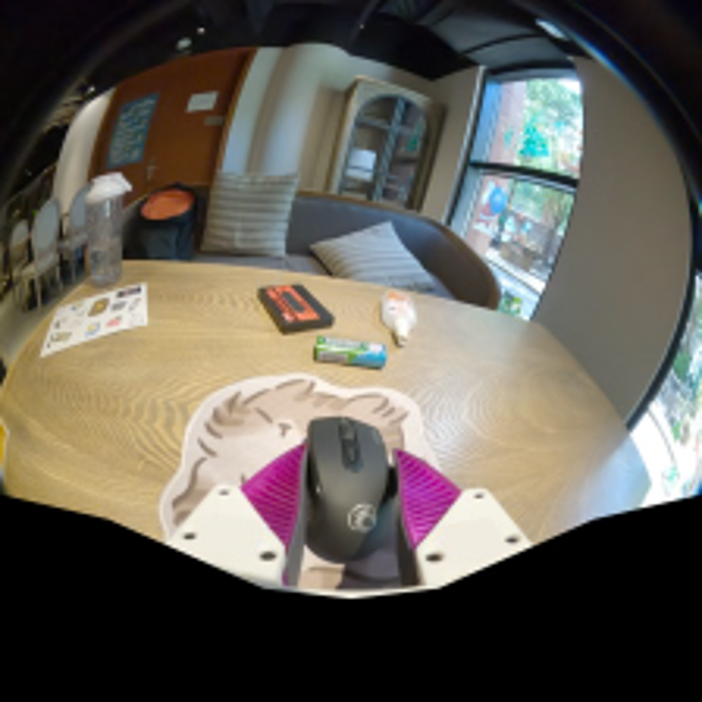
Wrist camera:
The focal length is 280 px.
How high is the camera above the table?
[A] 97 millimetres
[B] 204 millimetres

B

